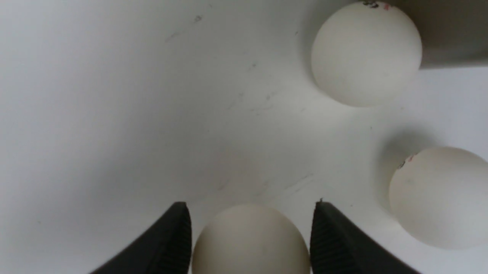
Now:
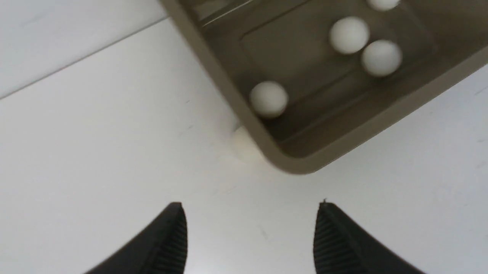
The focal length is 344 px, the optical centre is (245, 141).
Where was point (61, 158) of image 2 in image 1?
out of view
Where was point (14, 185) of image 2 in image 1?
out of view
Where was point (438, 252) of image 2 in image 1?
out of view
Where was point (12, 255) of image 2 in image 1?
out of view
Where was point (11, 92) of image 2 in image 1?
out of view
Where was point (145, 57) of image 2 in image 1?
out of view
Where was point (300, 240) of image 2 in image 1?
out of view
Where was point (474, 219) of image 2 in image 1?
out of view
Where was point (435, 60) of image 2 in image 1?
out of view
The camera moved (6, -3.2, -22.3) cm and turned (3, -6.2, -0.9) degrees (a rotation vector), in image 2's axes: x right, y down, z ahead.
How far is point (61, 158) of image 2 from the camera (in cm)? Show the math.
Match in image 1: out of view, so can't triangulate
Depth by eye ≈ 35.8 cm
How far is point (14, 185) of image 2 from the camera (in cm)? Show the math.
Match in image 1: out of view, so can't triangulate
Depth by eye ≈ 35.0 cm
